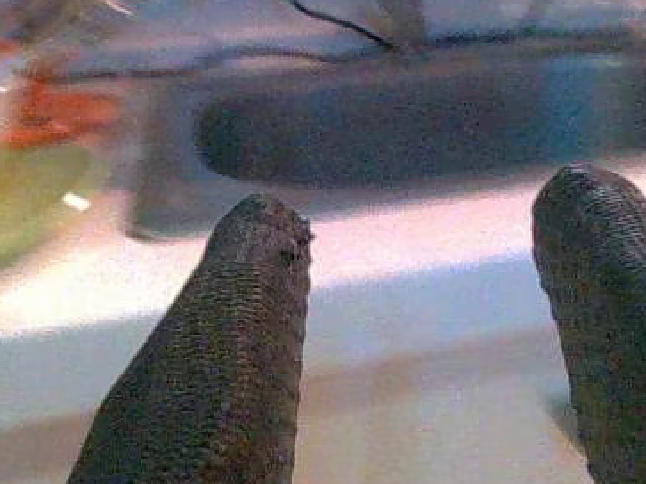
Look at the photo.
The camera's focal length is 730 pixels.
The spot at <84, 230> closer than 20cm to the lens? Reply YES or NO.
NO
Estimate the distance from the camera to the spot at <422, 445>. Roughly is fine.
approximately 30cm
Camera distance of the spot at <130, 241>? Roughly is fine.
approximately 31cm
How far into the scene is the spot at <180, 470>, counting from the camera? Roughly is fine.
approximately 6cm
